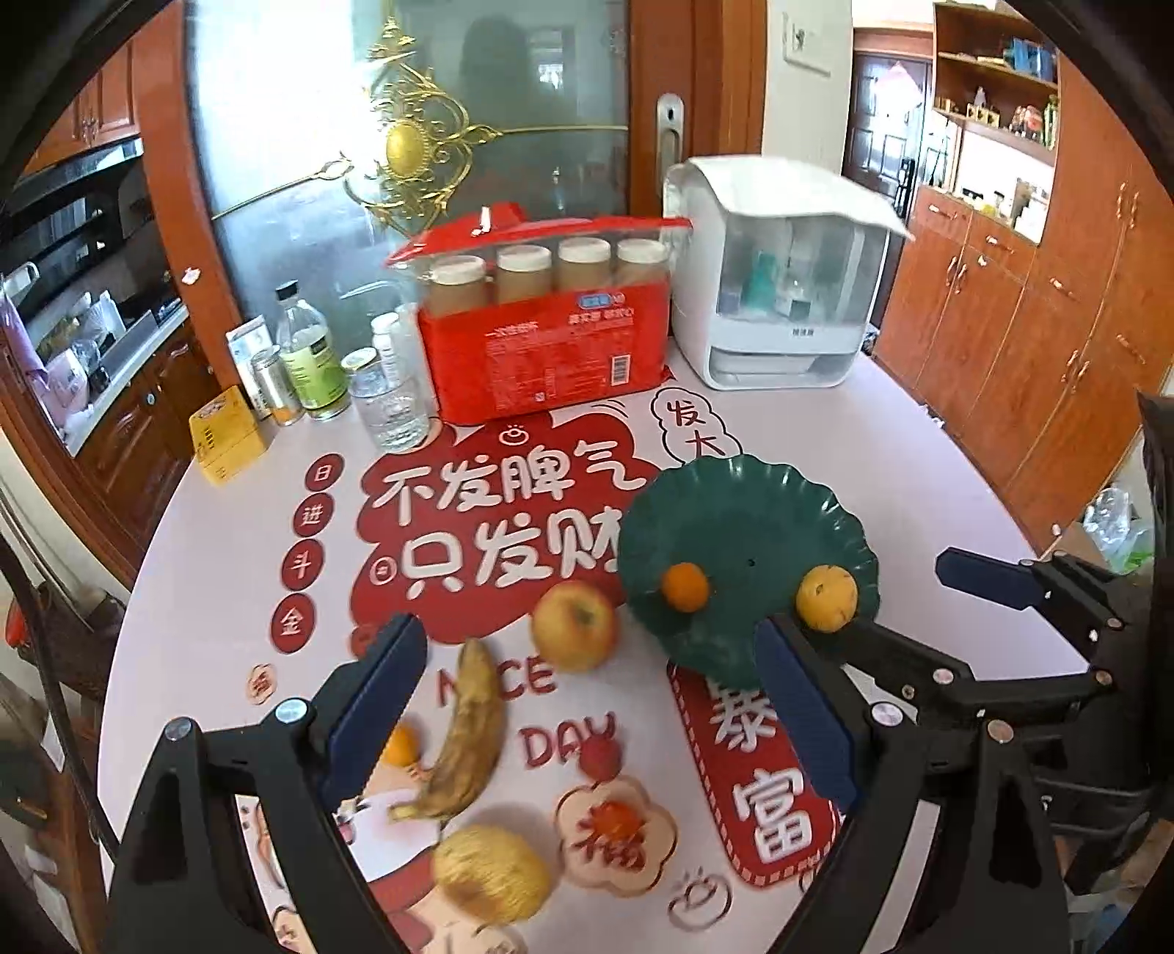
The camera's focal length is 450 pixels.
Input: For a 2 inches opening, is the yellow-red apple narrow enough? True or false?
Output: false
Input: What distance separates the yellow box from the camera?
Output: about 18.6 inches
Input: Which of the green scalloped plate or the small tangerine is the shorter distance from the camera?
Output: the small tangerine
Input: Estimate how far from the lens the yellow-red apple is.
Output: about 11.6 inches
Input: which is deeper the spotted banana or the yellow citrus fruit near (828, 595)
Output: the yellow citrus fruit
